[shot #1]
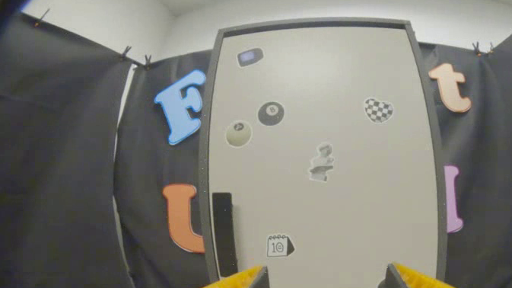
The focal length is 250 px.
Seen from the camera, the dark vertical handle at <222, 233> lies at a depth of 0.344 meters.
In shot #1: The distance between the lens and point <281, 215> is 0.339 meters.
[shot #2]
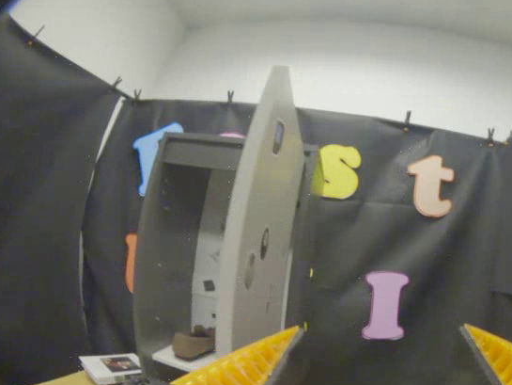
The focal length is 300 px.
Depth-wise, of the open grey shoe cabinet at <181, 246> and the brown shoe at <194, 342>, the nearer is the brown shoe.
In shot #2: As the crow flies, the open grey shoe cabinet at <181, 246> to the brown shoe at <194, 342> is 0.316 meters.
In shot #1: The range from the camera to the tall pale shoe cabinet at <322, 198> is 0.327 meters.
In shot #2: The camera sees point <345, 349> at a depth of 0.882 meters.
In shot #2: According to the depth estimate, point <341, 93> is 1.353 meters from the camera.
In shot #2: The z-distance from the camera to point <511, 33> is 1.092 meters.
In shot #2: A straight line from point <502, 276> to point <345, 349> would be 0.635 meters long.
